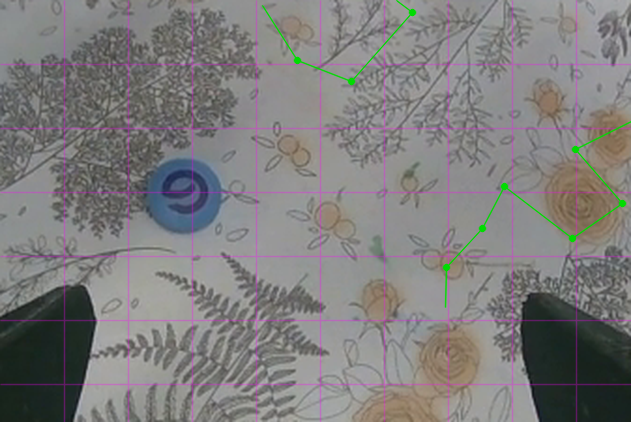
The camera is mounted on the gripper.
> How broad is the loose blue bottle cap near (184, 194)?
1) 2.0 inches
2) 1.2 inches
2
